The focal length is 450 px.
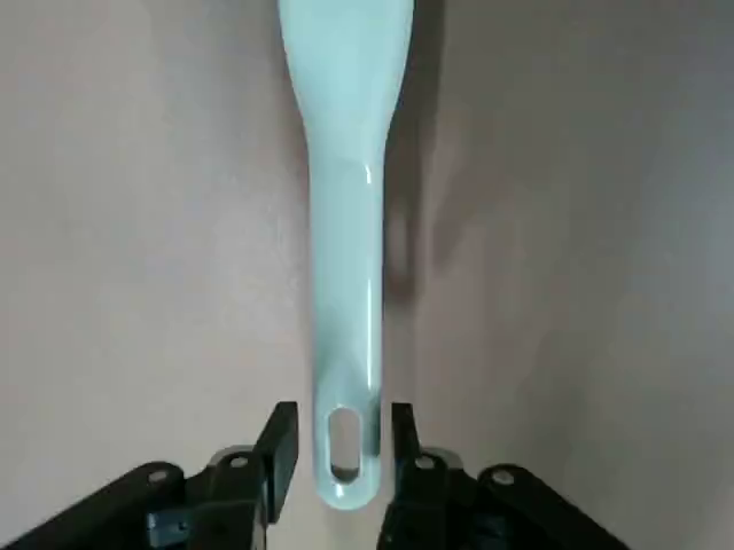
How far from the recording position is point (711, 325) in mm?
204

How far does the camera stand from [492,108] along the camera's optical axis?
16.7cm

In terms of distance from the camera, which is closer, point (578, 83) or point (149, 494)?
point (149, 494)

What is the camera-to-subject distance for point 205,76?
0.166 meters

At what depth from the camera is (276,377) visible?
23.1 centimetres

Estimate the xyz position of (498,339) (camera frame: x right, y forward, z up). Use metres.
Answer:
(0.062, 0.214, -0.028)

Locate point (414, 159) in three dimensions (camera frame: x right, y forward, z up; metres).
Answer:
(0.018, 0.177, 0.048)

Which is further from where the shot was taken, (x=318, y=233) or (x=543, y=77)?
(x=543, y=77)

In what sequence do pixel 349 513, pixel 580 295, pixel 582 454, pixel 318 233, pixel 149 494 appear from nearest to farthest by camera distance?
pixel 149 494
pixel 318 233
pixel 580 295
pixel 582 454
pixel 349 513

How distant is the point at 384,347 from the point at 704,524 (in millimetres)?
231

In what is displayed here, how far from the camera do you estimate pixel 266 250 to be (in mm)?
198

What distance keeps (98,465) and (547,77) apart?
0.316m

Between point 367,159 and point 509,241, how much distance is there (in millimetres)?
88

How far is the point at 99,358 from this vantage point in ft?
0.758

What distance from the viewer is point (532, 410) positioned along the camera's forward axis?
0.234 m

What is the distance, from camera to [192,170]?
0.183 m

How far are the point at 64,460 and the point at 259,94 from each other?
0.252 m
